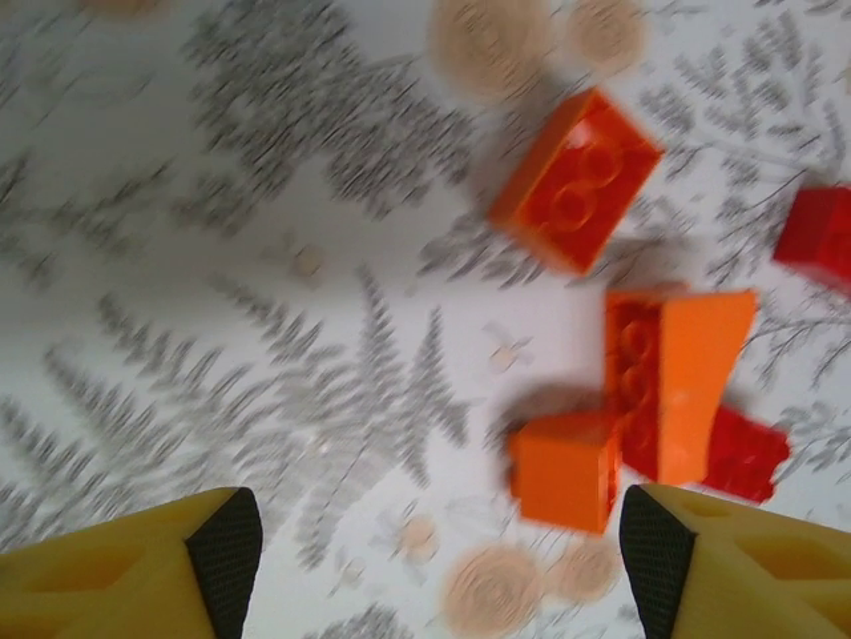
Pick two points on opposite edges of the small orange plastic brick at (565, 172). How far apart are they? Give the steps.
Real size ≈ 3.5 cm
Edge pixels: (531, 149), (625, 212)
Size in the image = √((625 − 531)² + (212 − 149)²) = 113 px
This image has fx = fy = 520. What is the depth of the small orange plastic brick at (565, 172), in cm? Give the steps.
Distance = focal length × real size / size in the image = 520 × 3.5 / 113 = 16.1 cm
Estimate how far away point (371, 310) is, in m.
0.164
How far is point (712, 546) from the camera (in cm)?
6.6
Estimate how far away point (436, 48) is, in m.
0.158
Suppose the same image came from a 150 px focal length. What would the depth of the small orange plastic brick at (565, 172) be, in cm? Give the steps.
Distance = focal length × real size / size in the image = 150 × 3.5 / 113 = 4.6 cm
